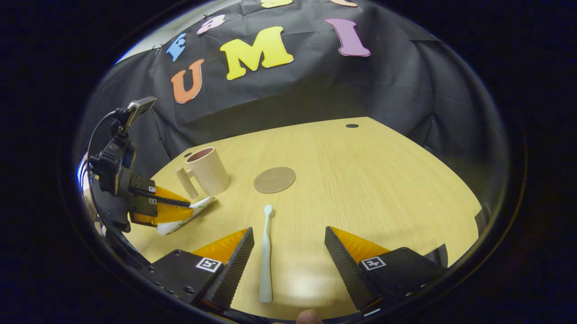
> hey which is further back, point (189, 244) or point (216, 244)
Point (189, 244)
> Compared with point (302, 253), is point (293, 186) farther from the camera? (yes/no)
Yes
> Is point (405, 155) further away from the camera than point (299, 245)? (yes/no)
Yes
